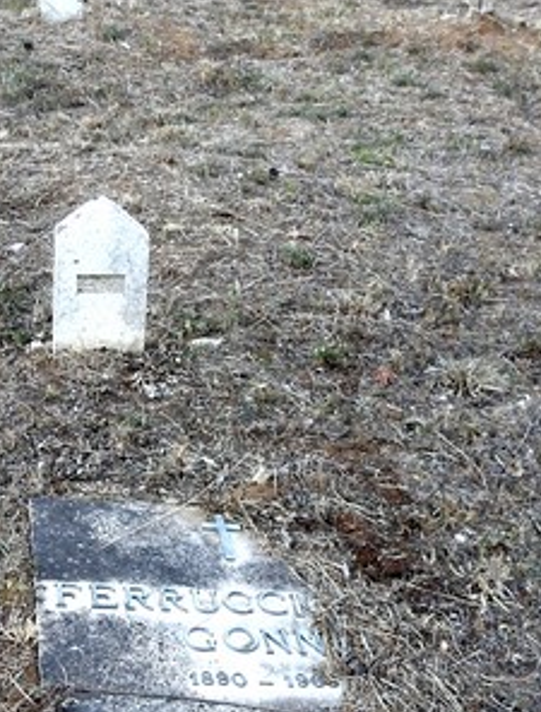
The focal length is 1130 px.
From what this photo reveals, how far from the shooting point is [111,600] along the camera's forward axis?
2.93 metres

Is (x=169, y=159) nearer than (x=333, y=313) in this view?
No

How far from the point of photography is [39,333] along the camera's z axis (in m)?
4.25

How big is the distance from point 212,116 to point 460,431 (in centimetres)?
343

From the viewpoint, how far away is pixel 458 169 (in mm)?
6228

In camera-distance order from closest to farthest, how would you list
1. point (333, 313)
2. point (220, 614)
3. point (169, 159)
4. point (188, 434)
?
point (220, 614) < point (188, 434) < point (333, 313) < point (169, 159)

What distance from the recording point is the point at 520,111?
287 inches

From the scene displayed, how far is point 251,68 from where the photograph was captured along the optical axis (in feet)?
25.0

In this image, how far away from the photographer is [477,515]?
3.48 meters

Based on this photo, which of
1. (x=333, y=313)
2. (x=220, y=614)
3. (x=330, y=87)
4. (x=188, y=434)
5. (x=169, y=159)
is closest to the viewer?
(x=220, y=614)

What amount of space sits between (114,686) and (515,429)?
1856 mm

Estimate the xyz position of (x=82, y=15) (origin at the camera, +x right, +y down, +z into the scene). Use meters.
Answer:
(-1.38, -2.47, 8.42)

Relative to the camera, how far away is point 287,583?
3091 mm

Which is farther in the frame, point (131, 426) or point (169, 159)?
point (169, 159)

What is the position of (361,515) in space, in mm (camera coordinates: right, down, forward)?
(277, 487, 3415)

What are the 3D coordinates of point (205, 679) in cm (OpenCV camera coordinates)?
(-16, 80, 272)

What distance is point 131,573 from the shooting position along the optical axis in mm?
3033

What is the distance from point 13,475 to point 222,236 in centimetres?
203

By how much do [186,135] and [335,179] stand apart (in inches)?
38.2

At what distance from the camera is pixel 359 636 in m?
2.93

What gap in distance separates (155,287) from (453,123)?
2949mm

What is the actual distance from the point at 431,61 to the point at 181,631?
606cm

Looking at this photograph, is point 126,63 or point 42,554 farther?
point 126,63
